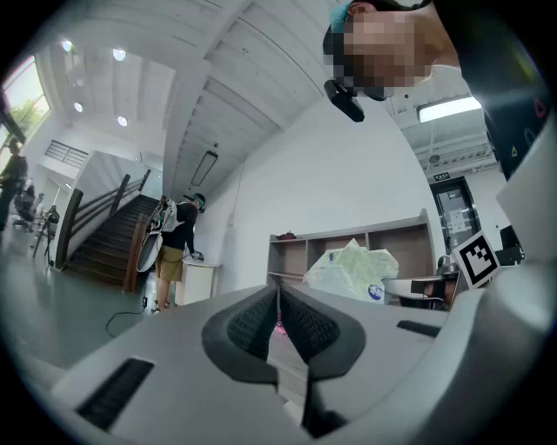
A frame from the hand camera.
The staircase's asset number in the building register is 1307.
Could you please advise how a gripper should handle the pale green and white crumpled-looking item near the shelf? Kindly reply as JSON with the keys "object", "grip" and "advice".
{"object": "pale green and white crumpled-looking item", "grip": "gentle pinch", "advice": "Approach slowly, pinch an edge or fold lightly, and lift it smoothly so it does not tear or snag."}
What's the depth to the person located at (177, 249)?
~1.43 m
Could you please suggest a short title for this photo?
Gripper's View of a Bright Workspace
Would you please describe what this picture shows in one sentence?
A wide-angle view past dark gripper jaws shows a bright, high-ceilinged indoor space with a staircase, a shelf unit, a person leaning in close with a blurred face, and other people further back.
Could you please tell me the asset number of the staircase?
1307
